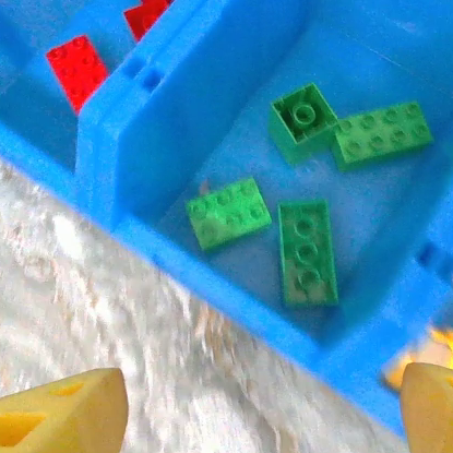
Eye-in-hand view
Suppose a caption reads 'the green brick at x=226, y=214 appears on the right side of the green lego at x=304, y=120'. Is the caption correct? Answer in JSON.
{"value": "no"}
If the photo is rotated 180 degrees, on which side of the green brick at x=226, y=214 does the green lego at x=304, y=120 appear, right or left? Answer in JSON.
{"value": "left"}
